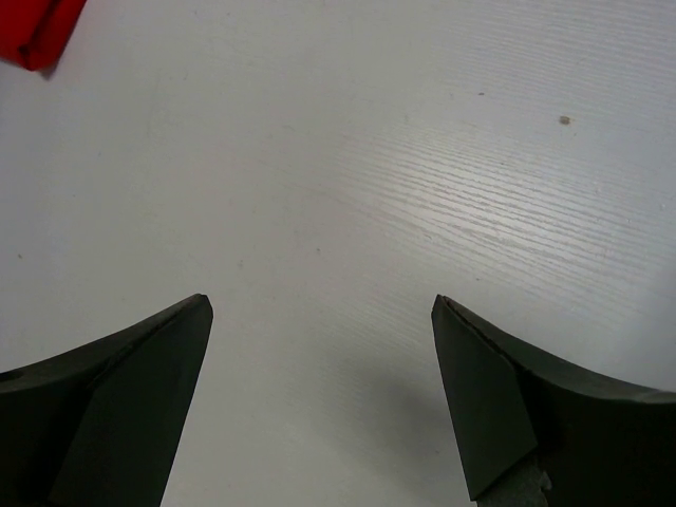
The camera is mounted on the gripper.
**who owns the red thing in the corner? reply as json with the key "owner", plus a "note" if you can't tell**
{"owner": null, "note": "can't tell who owns it from a photo"}

**distance from point (124,336) to the spot near (37,27), in centimetres?**
46.1 cm

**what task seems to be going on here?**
it's not clear, since the open gripper is just over a mostly bare surface and isn't holding anything.

**From the camera's point of view, which is nearer: point (637,247) or the spot near (37,27)?**
Point (637,247)

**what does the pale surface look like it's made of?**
painted or laminated wood, by the grain

